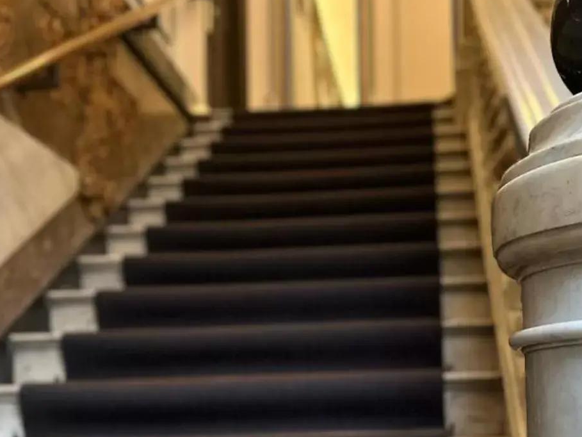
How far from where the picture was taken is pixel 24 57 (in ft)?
10.1

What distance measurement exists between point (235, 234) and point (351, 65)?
7.71 meters

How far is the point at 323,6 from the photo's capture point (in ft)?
32.7

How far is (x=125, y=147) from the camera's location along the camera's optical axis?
3994mm

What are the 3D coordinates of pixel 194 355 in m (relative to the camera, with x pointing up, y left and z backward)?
(-0.40, 0.28, -2.61)

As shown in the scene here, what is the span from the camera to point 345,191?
3.71 m

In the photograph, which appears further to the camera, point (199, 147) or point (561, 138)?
point (199, 147)

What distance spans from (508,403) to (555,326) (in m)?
1.16

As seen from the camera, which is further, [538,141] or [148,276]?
[148,276]

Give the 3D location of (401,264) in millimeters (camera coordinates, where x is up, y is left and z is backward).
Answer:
(-149, -358, -2933)

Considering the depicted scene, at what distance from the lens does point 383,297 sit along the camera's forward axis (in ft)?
8.96

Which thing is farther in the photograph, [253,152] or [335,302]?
[253,152]

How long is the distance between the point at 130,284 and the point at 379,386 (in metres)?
1.24

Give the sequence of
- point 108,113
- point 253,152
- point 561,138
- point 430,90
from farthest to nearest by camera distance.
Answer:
point 430,90, point 253,152, point 108,113, point 561,138

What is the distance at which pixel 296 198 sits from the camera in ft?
11.8

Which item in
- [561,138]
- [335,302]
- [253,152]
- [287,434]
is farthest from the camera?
[253,152]

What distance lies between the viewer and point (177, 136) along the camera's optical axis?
4.79 m

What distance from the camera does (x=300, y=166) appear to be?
415 cm

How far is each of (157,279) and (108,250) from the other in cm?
39

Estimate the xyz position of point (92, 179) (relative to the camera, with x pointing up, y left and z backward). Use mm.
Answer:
(136, 727, -3456)

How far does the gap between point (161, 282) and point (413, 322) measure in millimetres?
1030

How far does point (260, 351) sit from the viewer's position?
2566mm

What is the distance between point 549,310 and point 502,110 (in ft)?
4.70
